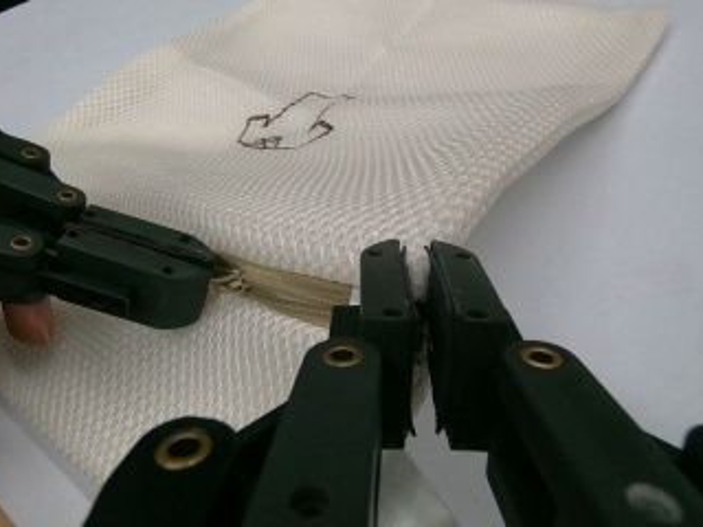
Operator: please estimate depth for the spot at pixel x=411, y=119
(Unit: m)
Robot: 0.228
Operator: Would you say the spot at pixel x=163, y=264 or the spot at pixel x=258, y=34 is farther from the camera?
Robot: spot at pixel x=258, y=34
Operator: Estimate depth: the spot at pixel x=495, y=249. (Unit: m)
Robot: 0.190
